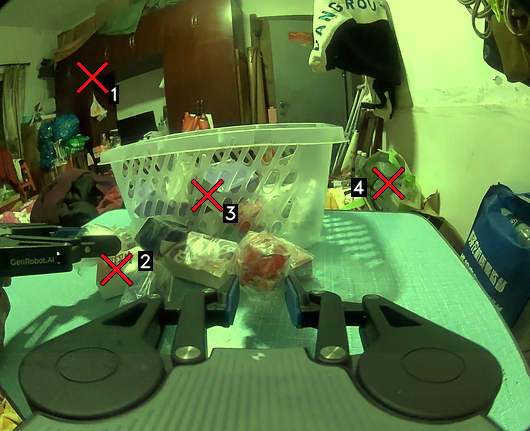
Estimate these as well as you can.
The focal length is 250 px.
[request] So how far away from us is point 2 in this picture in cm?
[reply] I'd say 20.1cm.
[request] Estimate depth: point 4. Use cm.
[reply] Close to 88.4cm.
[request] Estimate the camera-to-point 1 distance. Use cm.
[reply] It's about 215.6cm away.
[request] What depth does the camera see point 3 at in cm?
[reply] Around 25.2cm.
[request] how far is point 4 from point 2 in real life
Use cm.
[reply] Just about 95.5cm.
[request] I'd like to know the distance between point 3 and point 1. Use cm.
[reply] Straight line: 333.4cm.
